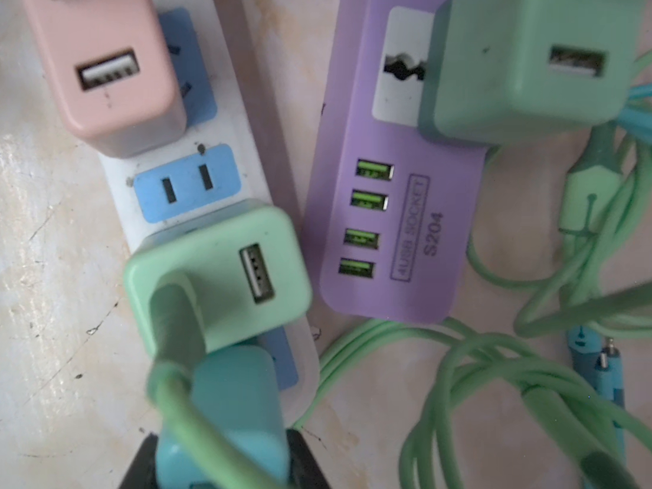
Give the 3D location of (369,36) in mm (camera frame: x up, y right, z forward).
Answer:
(63, 12, 133)

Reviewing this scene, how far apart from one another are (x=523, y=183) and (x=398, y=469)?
0.126 metres

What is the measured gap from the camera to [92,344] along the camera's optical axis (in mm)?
145

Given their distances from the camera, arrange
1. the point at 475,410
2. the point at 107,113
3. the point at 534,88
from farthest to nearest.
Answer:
1. the point at 475,410
2. the point at 534,88
3. the point at 107,113

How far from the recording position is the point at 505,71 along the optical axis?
100mm

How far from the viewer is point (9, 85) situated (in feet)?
0.404

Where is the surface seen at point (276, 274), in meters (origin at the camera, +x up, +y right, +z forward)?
(-0.006, -0.012, 0.089)

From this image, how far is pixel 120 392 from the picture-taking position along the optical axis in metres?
0.151

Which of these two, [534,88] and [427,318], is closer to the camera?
[534,88]

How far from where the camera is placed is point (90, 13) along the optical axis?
6.9 cm

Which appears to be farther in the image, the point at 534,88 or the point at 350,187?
the point at 350,187

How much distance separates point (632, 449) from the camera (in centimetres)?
22.8

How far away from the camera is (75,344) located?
143 mm

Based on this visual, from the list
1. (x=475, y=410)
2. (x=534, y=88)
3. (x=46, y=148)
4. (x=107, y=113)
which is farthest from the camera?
(x=475, y=410)

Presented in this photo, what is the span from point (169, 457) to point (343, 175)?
0.095 meters

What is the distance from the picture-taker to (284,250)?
0.089 meters

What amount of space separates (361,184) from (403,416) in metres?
0.105

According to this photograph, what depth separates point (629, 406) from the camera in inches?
8.83

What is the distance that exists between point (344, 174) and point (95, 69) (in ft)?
0.275

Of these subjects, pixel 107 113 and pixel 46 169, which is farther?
pixel 46 169

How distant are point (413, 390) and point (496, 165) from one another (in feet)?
0.314

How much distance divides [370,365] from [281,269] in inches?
4.21

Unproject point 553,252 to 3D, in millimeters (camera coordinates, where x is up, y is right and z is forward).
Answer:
(-3, 92, 202)
